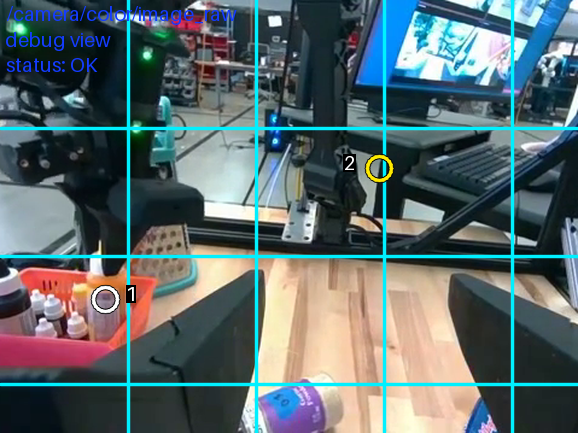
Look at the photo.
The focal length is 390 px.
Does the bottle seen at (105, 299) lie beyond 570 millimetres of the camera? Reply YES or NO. NO.
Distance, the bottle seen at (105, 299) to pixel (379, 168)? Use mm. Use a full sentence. The bottle seen at (105, 299) and pixel (379, 168) are 700 millimetres apart.
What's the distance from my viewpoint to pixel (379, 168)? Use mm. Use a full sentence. The distance from the camera to pixel (379, 168) is 930 millimetres.
